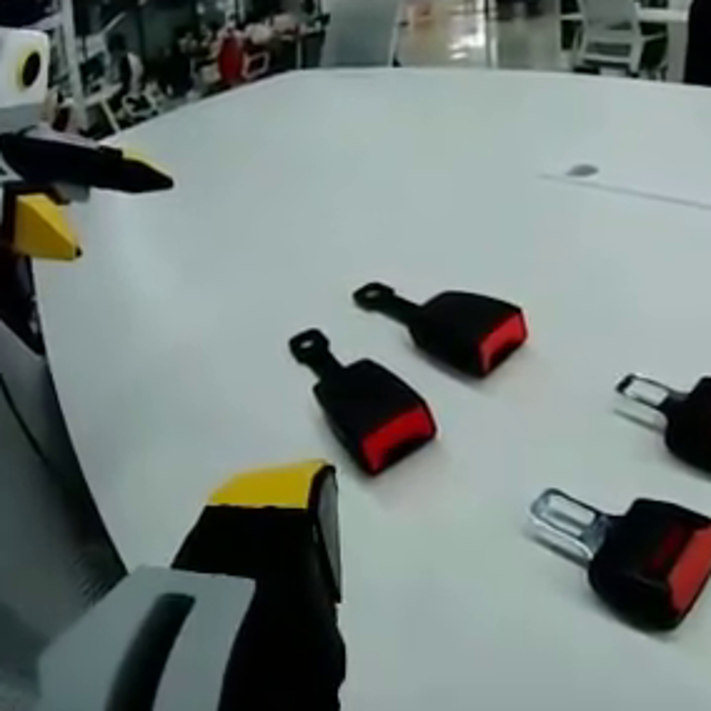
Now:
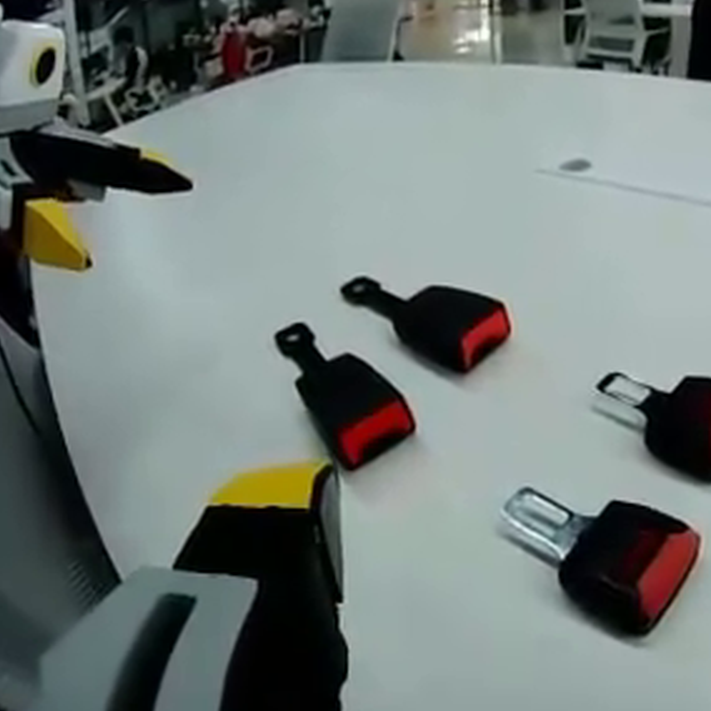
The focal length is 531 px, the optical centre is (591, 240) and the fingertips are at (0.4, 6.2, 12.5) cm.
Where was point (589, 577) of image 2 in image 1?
[620, 575]
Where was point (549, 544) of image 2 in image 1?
[577, 543]
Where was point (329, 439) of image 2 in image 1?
[349, 444]
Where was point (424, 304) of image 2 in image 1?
[439, 308]
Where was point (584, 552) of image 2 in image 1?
[613, 550]
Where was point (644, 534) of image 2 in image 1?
[672, 530]
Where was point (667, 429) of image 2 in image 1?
[686, 429]
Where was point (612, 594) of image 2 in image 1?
[642, 590]
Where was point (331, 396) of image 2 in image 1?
[350, 402]
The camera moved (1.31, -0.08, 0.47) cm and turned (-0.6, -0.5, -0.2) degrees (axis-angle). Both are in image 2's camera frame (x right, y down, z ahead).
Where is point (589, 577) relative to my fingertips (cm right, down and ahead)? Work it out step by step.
Match in image 1: (620, 575)
Lens distortion: too large to triangulate
Estimated depth ≈ 18.5 cm
Right of the camera ≈ -0.1 cm
Down from the camera ≈ 13.7 cm
Offset = (right, down, depth) - fingertips = (-0.1, 13.7, 18.5) - (0.4, 6.2, 12.5) = (-0.5, 7.5, 6.0) cm
Between the fingers? no
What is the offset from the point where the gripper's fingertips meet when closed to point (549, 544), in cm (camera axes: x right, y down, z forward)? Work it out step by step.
Match in image 1: (577, 543)
Lens distortion: significant, but it mostly cancels in the depth
With the camera's turn undone = (577, 543) rotated by (0.6, 0.5, 0.2) degrees = (581, 536)
Shift in x = 581 - 549 = 32 px
Pixels from centre = 581 - 591 = -10 px
Depth = (focal length × move right - pixels from centre × move ahead) / shift = (531 × 1.31 - (-10) × 0.47) / 32 = (695.61 - (-4.7)) / 32 = 700.31 / 32 = 21.9 cm
Right of the camera ≈ -1.9 cm
Down from the camera ≈ 14.2 cm
Offset = (right, down, depth) - fingertips = (-1.9, 14.2, 21.9) - (0.4, 6.2, 12.5) = (-2.3, 8.0, 9.4) cm
Between the fingers? no
